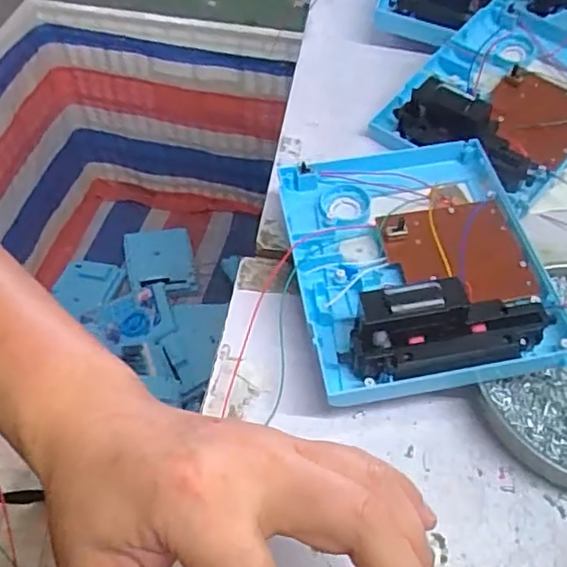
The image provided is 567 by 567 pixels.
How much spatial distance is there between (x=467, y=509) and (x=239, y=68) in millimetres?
952

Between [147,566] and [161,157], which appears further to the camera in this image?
[161,157]

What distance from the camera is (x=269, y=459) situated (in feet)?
0.62

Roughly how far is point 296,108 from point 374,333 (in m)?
0.24

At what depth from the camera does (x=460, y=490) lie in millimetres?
292

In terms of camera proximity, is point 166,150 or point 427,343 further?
point 166,150

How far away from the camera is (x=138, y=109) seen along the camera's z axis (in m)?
1.21

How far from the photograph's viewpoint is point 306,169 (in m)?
0.38

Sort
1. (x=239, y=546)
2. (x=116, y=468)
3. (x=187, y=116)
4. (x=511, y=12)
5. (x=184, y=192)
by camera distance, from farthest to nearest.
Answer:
(x=184, y=192), (x=187, y=116), (x=511, y=12), (x=116, y=468), (x=239, y=546)

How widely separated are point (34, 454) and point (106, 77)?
1079mm

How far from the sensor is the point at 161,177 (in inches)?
52.41

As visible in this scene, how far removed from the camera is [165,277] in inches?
47.24

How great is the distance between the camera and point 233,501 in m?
0.18

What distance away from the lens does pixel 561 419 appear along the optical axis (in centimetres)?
30.5

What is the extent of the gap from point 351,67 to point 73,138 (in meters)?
0.94

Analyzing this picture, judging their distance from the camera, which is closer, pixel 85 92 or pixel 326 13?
pixel 326 13

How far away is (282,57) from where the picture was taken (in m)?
1.04

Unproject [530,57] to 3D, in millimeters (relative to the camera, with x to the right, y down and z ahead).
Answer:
(190, -173, 468)

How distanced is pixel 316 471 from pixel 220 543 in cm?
3.6

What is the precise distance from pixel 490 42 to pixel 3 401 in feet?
1.44

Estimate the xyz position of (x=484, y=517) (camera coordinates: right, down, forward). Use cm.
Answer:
(9.8, 11.5, 28.3)

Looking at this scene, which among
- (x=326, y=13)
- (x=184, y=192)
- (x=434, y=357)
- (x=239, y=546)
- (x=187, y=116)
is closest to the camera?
(x=239, y=546)

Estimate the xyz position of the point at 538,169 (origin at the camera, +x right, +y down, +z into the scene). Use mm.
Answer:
(171, -76, 403)
